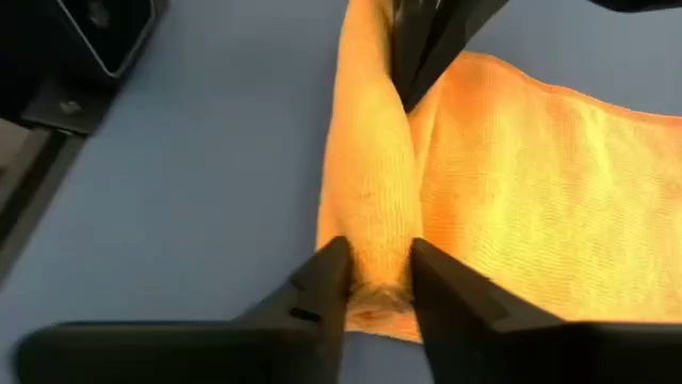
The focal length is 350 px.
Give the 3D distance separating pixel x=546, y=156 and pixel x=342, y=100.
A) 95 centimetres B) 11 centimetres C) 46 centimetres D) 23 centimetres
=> B
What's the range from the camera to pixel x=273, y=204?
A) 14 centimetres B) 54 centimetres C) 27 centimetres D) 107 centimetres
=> A
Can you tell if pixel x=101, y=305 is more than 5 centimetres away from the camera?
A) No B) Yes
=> B
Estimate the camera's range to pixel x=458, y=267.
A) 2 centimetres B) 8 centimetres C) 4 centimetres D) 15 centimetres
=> B
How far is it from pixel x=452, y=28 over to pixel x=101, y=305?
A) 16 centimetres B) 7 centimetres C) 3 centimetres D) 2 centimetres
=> A
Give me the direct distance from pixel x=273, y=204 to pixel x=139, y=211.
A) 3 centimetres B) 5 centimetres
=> B
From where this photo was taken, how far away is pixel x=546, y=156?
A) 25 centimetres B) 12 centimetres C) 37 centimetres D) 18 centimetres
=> D
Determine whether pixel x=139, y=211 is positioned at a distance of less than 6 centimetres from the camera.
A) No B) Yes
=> A
